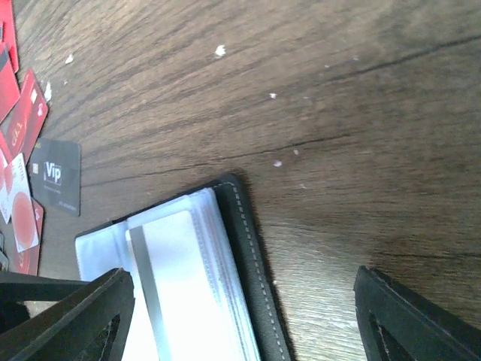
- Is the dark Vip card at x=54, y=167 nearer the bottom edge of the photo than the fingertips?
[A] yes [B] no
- B
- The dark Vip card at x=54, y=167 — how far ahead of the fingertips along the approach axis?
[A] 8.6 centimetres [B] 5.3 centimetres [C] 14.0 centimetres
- C
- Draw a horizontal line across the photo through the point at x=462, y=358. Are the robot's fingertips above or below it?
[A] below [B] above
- B
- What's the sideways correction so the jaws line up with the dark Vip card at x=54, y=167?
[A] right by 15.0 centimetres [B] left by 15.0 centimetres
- B
